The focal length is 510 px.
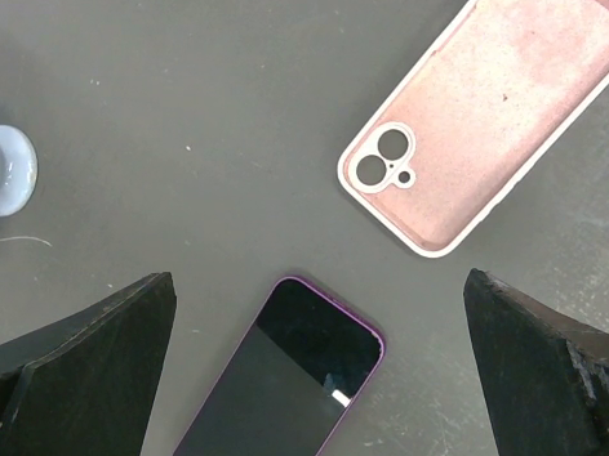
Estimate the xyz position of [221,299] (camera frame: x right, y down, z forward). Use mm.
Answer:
(-50, 43, 303)

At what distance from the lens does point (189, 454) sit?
300 millimetres

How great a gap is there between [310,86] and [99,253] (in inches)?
6.91

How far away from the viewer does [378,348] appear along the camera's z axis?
26.3 centimetres

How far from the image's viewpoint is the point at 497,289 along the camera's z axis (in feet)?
0.41

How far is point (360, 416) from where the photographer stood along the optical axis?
0.27 m

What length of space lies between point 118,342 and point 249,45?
228 mm

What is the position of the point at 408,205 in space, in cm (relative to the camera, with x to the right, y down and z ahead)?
(5.4, -1.2, 26.2)

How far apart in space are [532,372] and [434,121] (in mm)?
177

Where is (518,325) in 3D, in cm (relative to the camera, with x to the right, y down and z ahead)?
(4.7, 2.1, 10.9)

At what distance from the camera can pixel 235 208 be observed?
0.983ft

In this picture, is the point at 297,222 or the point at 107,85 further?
the point at 107,85

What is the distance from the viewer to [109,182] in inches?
13.03

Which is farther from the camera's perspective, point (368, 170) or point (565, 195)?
point (368, 170)

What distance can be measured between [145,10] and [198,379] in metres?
0.23

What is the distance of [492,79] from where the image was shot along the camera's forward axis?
0.808ft

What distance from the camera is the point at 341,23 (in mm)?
276

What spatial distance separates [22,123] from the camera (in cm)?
35.7

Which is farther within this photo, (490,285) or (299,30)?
(299,30)

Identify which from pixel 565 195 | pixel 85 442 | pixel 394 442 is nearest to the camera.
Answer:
pixel 85 442

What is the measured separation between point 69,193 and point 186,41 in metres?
0.13

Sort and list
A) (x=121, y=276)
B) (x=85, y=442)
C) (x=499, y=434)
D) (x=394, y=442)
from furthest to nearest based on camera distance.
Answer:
(x=121, y=276) → (x=394, y=442) → (x=499, y=434) → (x=85, y=442)

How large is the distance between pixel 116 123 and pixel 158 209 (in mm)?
65
